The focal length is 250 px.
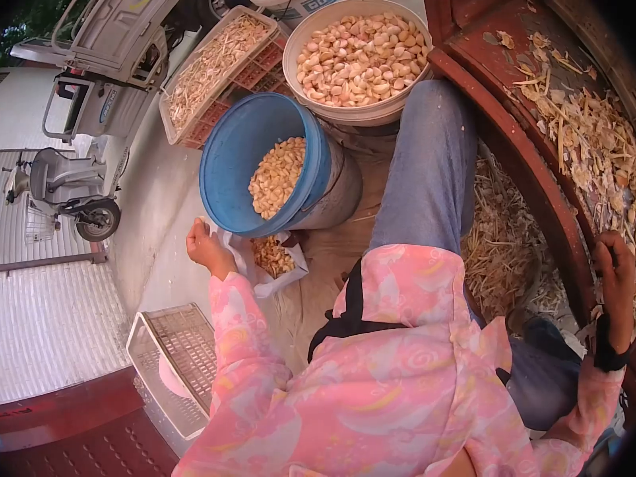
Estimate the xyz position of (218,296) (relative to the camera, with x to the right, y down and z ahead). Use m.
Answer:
(-0.156, 0.091, 0.355)

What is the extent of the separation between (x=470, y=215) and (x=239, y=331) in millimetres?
508

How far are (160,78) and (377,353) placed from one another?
4.264 feet

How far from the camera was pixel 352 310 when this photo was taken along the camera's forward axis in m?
0.33

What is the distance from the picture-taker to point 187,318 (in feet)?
2.89

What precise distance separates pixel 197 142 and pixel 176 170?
512 millimetres

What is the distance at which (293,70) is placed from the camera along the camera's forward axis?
43.3 centimetres

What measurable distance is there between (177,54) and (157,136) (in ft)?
2.35

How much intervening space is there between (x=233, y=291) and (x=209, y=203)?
261 millimetres

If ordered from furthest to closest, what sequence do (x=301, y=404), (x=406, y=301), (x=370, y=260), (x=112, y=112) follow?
(x=112, y=112) → (x=370, y=260) → (x=406, y=301) → (x=301, y=404)

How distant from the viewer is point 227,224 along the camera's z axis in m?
0.52

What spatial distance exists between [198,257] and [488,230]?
0.69 metres

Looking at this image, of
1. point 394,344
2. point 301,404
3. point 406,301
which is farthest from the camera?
point 406,301

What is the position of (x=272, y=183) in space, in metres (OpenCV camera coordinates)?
(-0.121, -0.149, 0.642)

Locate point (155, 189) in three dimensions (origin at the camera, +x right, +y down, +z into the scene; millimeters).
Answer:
(-942, -295, 1172)

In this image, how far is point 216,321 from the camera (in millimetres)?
349

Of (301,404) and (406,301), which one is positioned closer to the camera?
(301,404)

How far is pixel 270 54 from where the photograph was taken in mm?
557

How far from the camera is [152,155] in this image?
1175 mm

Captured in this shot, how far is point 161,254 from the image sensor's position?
3.700 feet

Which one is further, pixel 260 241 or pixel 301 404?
pixel 260 241

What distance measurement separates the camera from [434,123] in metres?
0.28

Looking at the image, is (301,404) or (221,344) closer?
(301,404)
